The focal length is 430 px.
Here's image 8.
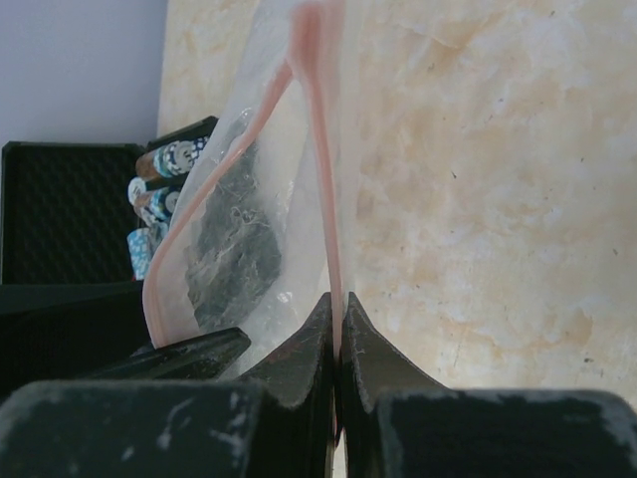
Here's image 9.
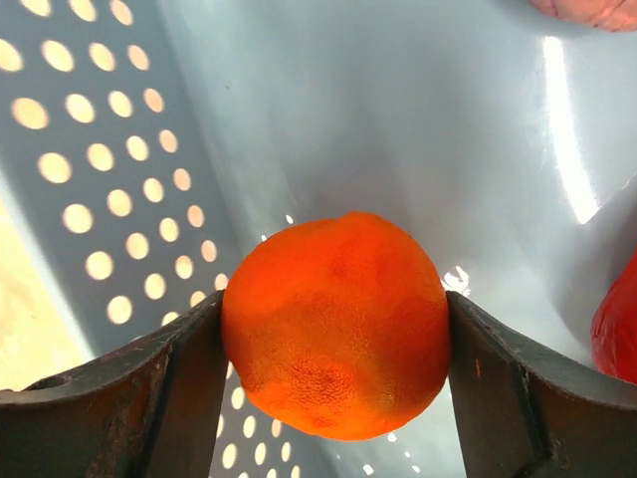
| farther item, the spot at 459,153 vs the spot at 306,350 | The spot at 459,153. |
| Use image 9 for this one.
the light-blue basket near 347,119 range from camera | 16.1 centimeters. |
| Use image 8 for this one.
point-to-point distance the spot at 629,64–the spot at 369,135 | 18.8 centimeters. |
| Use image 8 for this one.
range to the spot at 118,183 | 63.1 centimeters. |
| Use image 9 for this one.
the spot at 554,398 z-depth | 6.8 centimeters. |
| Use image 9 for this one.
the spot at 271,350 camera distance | 11.4 centimeters. |
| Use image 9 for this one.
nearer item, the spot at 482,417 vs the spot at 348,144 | The spot at 482,417. |
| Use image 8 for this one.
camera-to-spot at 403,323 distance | 32.3 centimeters. |
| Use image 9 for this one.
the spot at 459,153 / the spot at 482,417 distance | 9.0 centimeters. |
